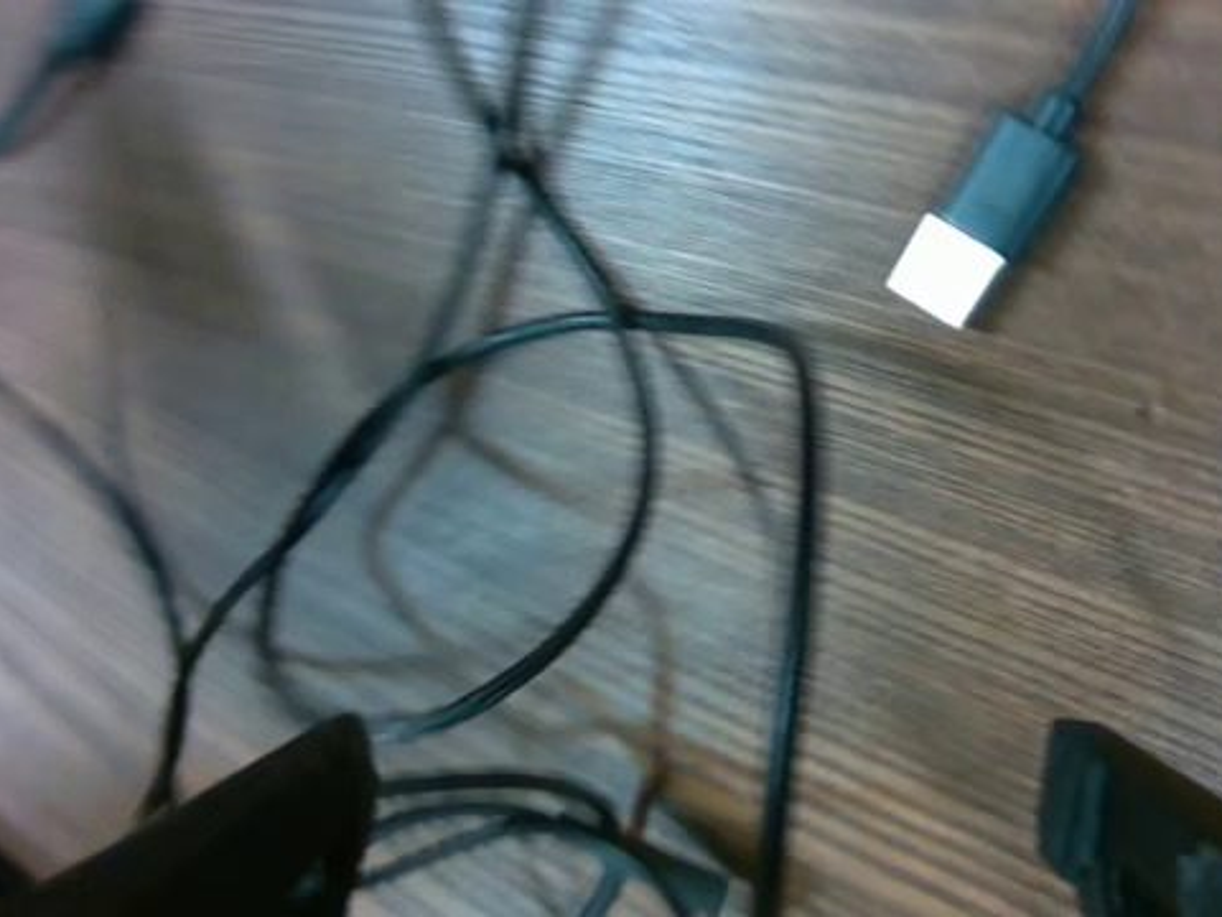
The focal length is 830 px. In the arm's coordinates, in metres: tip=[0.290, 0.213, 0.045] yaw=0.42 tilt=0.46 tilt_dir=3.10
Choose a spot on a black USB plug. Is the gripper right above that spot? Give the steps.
Black USB plug: at (973, 233)
Spot straight below the gripper: (854, 588)
Offset right in the image ≈ 0.017 m
Offset up in the image ≈ 0.060 m
Image right, in the arm's axes = (cos(yaw), sin(yaw)) = (cos(0.42), sin(0.42)) = (0.913, 0.408)
Image up, in the arm's axes = (-sin(yaw), cos(yaw)) = (-0.408, 0.913)
Move = offset right × image right + offset up × image up = 0.017 × (0.913, 0.408) + 0.060 × (-0.408, 0.913) = (-0.009, 0.062) m
Target = tip + move = (0.290, 0.213) + (-0.009, 0.062) = (0.281, 0.275) m
Distance to move = √((-0.009)² + 0.062²) = 0.063 m
Lined up (within 0.02 m)? 0.063 ≥ 0.02, so no
